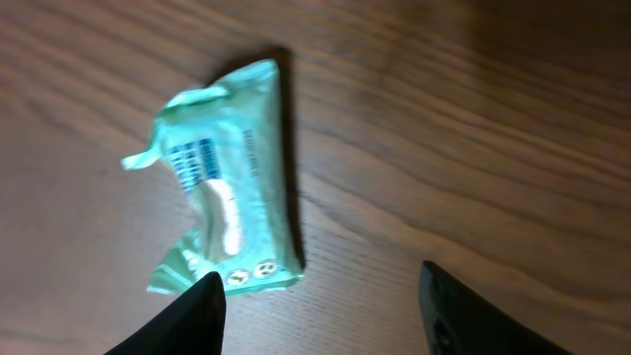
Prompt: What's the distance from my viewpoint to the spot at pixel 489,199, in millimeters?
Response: 167 mm

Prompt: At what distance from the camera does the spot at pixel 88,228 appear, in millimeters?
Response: 208 mm

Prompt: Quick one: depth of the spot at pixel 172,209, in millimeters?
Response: 195 mm

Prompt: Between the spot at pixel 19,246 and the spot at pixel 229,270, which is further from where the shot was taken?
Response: the spot at pixel 19,246

